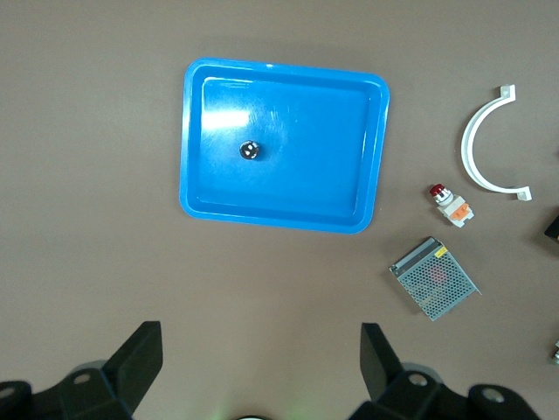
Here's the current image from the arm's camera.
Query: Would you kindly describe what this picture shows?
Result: A view from above shows a blue tray holding a small dark, shiny object on a plain greyish-beige surface, with a curved white handle-like piece, a small white bottle-like item with a red top and a perforated metal box to its right, and black gripper fingers at the bottom edge.
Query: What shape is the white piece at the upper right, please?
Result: It is curved like an arc, with a short squared tab at each end.
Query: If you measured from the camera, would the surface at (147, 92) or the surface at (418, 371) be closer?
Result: the surface at (418, 371)
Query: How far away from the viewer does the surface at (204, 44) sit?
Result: around 56.0 cm
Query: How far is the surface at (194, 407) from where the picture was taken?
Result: around 69.4 cm
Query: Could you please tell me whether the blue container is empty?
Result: No, it has one small dark, shiny object in it.
